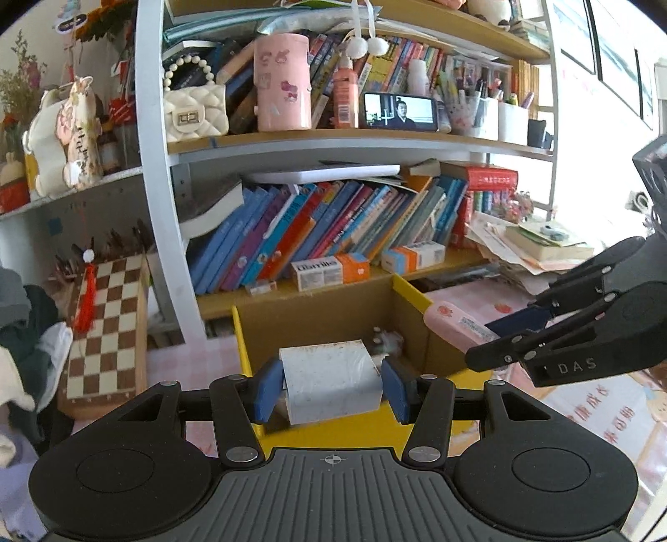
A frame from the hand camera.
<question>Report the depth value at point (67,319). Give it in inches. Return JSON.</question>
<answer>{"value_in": 14.5}</answer>
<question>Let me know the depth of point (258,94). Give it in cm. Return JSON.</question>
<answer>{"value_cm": 40.5}</answer>
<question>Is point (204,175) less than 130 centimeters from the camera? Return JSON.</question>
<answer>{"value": true}</answer>
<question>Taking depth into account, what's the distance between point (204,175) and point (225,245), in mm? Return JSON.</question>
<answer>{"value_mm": 232}</answer>
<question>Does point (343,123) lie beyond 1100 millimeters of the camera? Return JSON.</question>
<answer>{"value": false}</answer>
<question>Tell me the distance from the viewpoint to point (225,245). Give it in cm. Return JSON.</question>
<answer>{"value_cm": 55.2}</answer>
